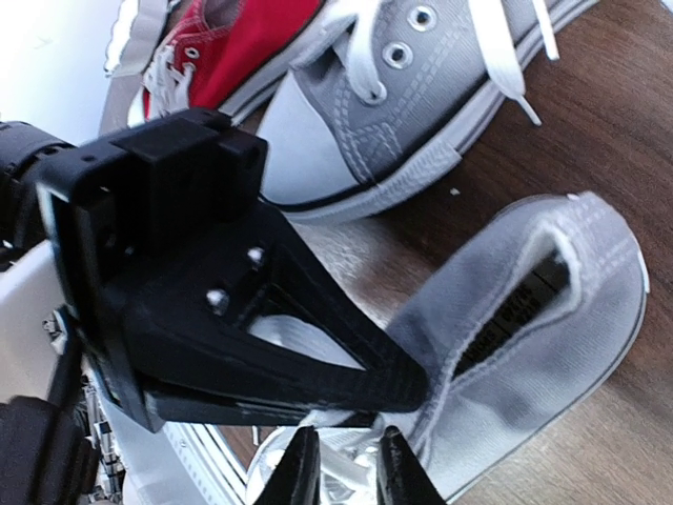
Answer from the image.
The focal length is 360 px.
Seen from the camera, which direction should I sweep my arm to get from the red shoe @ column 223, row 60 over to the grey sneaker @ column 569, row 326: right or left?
Right.
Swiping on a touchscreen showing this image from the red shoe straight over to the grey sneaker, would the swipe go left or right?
Right.
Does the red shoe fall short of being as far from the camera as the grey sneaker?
No.
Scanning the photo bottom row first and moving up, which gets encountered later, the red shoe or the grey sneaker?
The red shoe.
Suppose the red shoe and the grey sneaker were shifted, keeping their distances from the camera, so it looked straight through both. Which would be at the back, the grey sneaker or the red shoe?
The red shoe.
